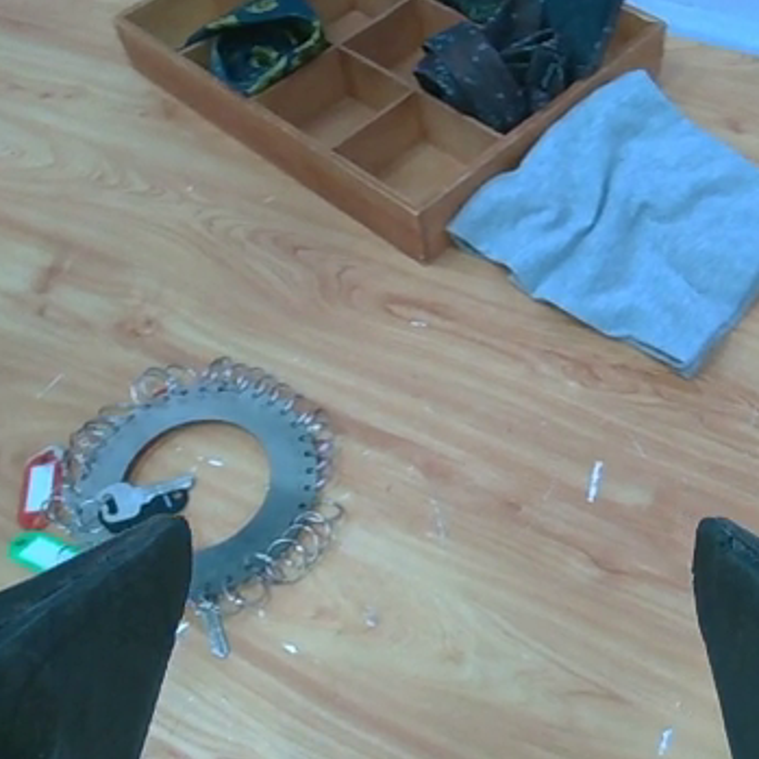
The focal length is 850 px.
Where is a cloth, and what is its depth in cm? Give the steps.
Pixel: (633, 220)
Endpoints: (535, 146), (750, 302)
Span in the image = √((750 − 535)² + (302 − 146)²) = 266 px
Actual span ≈ 17.6 cm
Depth = focal length × actual span ÷ span in the image = 850 × 17.6 ÷ 266 = 56.2 cm
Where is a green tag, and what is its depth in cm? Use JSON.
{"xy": [33, 551], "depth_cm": 47.1}
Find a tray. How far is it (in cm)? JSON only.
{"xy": [329, 112], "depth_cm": 65.1}
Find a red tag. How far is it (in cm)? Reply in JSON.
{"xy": [48, 466], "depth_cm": 50.1}
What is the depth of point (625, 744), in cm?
40.2
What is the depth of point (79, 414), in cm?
52.3
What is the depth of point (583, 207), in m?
0.554
